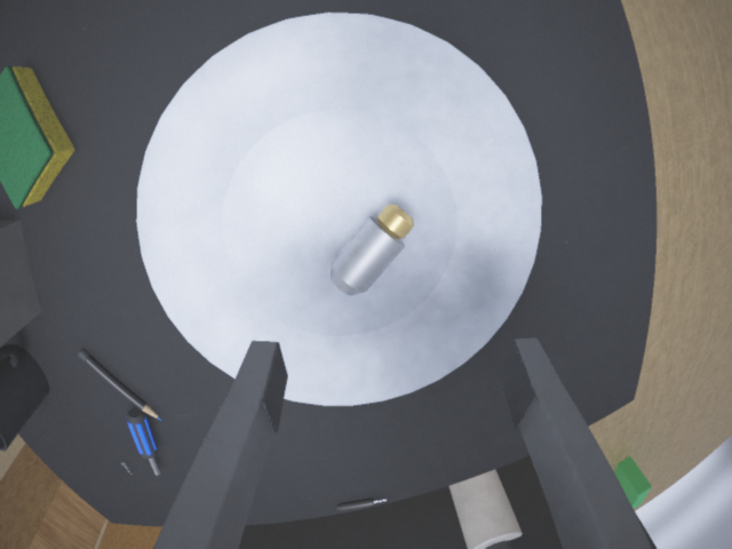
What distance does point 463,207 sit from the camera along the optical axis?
0.197 meters

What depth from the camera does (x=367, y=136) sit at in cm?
17.9

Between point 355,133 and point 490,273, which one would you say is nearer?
point 355,133

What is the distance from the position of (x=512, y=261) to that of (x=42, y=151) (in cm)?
30.4

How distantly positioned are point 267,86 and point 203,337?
158 millimetres

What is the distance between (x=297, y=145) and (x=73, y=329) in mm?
239

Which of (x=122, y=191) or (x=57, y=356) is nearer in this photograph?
(x=122, y=191)

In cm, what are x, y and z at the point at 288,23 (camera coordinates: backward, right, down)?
(-14.0, -3.9, -12.7)

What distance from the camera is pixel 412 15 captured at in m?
0.156

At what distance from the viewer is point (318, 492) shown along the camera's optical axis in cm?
30.5

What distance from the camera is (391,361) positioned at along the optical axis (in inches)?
9.02

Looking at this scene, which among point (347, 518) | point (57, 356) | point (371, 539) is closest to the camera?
point (57, 356)

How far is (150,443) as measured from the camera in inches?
9.76

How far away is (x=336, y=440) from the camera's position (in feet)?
0.895

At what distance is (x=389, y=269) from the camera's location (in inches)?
8.28

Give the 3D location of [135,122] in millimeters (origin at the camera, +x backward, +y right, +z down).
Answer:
(-164, -140, -92)

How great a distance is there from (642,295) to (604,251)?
0.080 meters
